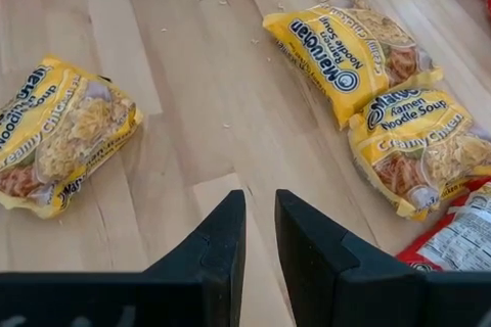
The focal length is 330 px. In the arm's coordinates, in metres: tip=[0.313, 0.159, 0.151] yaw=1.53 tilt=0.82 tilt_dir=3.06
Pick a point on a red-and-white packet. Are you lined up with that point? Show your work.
Red-and-white packet: at (490, 236)
Going straight down, the gripper lands at: (236, 265)
Error right in the image ≈ 0.188 m
Error up in the image ≈ 0.018 m
Image right, in the arm's axes = (cos(yaw), sin(yaw)) = (cos(1.53), sin(1.53)) = (0.041, 0.999)
Image up, in the arm's axes = (-sin(yaw), cos(yaw)) = (-0.999, 0.041)
Move = error right × image right + error up × image up = 0.188 × (0.041, 0.999) + 0.018 × (-0.999, 0.041) = (-0.010, 0.189) m
Goal = tip + move = (0.313, 0.159) + (-0.010, 0.189) = (0.303, 0.348) m
Distance to move = √((-0.010)² + 0.189²) = 0.189 m
Lined up (within 0.02 m)? 0.189 ≥ 0.02, so no
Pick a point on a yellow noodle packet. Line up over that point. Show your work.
Yellow noodle packet: at (44, 142)
Going straight down, the gripper lands at: (236, 265)
Error right in the image ≈ -0.150 m
Error up in the image ≈ 0.083 m
Image right, in the arm's axes = (cos(yaw), sin(yaw)) = (cos(1.53), sin(1.53)) = (0.041, 0.999)
Image up, in the arm's axes = (-sin(yaw), cos(yaw)) = (-0.999, 0.041)
Move = error right × image right + error up × image up = -0.150 × (0.041, 0.999) + 0.083 × (-0.999, 0.041) = (-0.089, -0.146) m
Goal = tip + move = (0.313, 0.159) + (-0.089, -0.146) = (0.224, 0.013) m
Distance to move = √((-0.089)² + (-0.146)²) = 0.171 m
Already lined up (within 0.02 m)? 0.171 ≥ 0.02, so no
